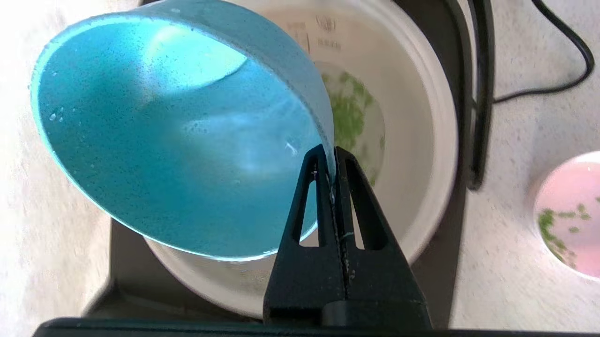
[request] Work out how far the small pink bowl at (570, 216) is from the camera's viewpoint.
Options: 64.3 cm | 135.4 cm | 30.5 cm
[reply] 30.5 cm
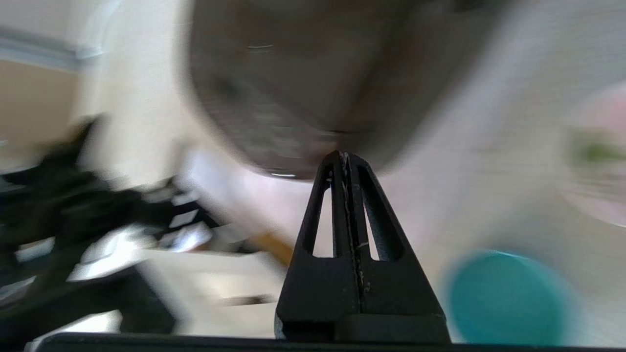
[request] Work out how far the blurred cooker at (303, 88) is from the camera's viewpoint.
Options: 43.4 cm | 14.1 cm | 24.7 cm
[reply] 24.7 cm
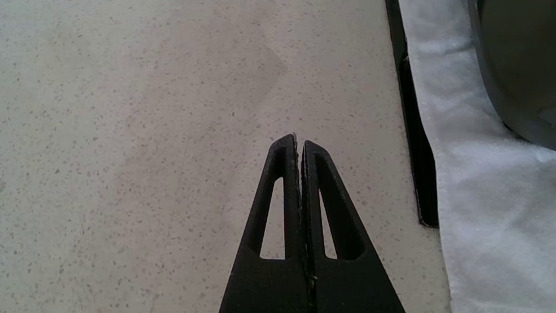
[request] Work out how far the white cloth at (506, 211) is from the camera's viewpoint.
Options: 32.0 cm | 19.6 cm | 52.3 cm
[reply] 32.0 cm
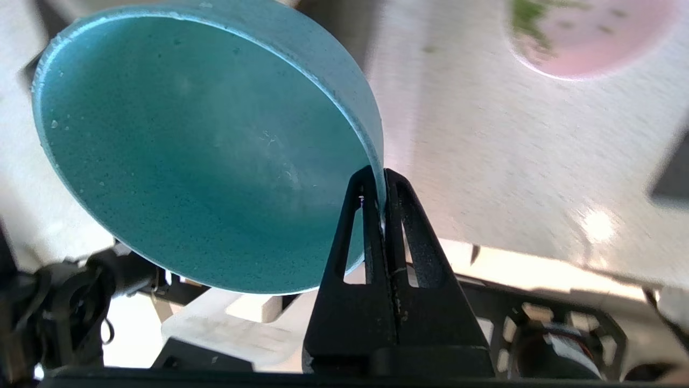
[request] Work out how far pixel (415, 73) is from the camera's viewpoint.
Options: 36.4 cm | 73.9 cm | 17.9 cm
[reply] 36.4 cm
